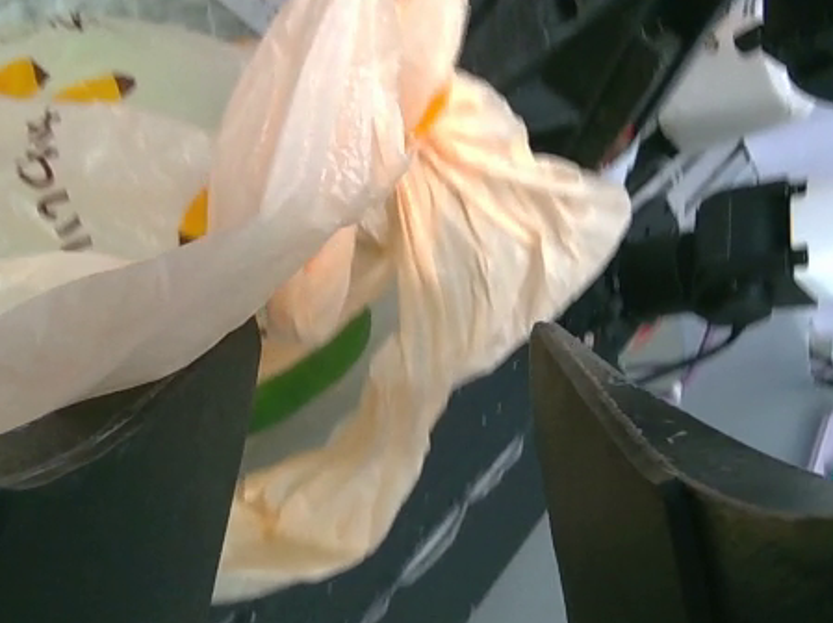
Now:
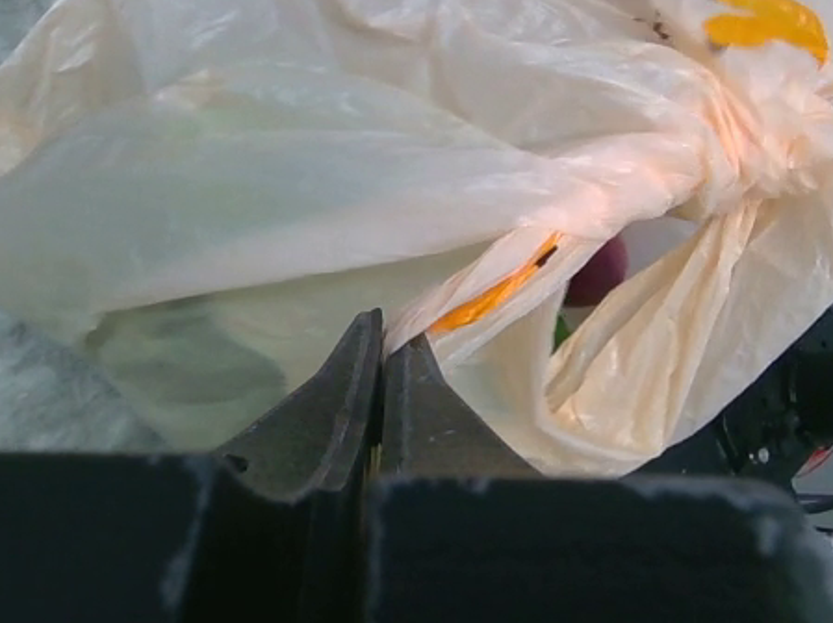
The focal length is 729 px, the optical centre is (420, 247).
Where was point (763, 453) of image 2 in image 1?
[589, 337]
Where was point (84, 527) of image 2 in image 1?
on the gripper
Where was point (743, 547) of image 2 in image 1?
on the gripper
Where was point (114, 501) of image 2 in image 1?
on the gripper
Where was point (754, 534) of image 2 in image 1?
on the gripper
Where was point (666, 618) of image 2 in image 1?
on the gripper
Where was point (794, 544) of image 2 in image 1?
on the gripper
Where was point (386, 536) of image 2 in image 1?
on the gripper
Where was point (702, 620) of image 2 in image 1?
on the gripper
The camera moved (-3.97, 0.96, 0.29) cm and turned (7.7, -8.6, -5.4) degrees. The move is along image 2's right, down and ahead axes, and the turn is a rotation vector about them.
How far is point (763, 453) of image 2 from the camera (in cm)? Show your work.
In image 1: (589, 337)
Lens distortion: small
With the camera's turn undone = (589, 337) rotated by (-7.7, 8.6, 5.4) degrees = (701, 468)
Parallax in x = 701 - 763 = -62 px
Pixels from centre = 701 - 420 = 281 px
Depth = (focal length · move right - pixels from centre · move ahead) / parallax = (729 · (-3.97) - 281 · 0.29) / (-62) = (-2894.13 - 81.49) / (-62) = -2975.62 / (-62) = 48.0 cm
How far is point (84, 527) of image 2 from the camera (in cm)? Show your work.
In image 1: it moves with the camera, so can't triangulate
Depth ≈ 3.2 cm
